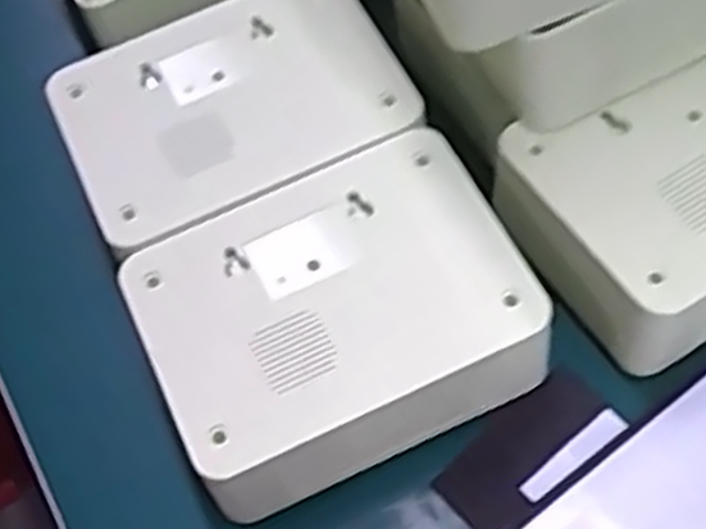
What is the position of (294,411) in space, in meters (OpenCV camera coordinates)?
(-0.021, 0.052, 0.350)

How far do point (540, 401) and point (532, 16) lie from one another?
0.483ft

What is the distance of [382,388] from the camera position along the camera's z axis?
349 millimetres

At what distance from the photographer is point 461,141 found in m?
0.415

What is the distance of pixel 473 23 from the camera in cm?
35.4

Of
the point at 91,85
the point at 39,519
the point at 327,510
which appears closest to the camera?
the point at 327,510

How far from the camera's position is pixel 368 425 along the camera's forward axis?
354 millimetres

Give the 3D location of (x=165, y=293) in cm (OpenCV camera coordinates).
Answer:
(-7.1, 1.1, 38.3)

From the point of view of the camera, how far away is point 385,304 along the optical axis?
372 mm

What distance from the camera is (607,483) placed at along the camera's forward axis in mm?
377

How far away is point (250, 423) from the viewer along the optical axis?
351 mm

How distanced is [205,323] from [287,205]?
0.058 meters

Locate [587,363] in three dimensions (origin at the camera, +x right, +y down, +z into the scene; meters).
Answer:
(0.093, 0.040, 0.404)

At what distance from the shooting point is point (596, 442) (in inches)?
15.36

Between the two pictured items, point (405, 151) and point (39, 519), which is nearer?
point (405, 151)

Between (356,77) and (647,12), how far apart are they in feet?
0.375

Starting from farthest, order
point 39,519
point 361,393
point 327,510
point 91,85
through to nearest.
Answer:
point 39,519 → point 91,85 → point 327,510 → point 361,393

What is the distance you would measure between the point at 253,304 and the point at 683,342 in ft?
0.542

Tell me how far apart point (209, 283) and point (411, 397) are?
0.090 meters

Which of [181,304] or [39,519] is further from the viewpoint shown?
[39,519]

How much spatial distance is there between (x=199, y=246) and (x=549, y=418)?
153 mm

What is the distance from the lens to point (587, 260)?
398 mm

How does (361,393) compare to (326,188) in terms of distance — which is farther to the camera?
(326,188)
